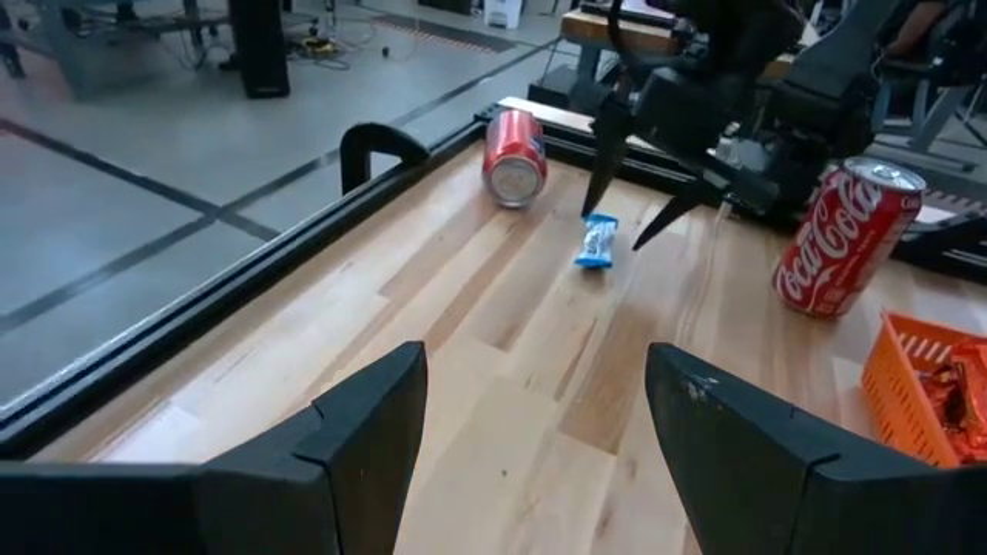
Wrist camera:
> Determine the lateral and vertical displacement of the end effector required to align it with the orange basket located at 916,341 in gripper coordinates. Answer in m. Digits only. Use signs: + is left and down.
(-0.283, 0.102)
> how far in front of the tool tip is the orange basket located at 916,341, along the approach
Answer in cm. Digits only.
21.5
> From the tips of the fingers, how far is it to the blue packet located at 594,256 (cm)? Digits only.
33.7
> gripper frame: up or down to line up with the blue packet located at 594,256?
down
